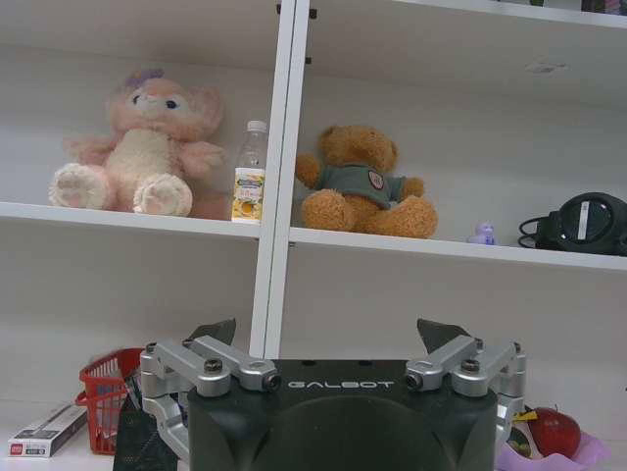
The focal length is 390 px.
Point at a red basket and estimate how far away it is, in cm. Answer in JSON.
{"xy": [103, 396], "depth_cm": 52.8}
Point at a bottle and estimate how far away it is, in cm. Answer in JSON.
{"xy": [256, 159], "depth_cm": 61.8}
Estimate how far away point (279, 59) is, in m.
0.519
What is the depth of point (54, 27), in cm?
65.9
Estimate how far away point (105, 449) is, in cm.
54.5
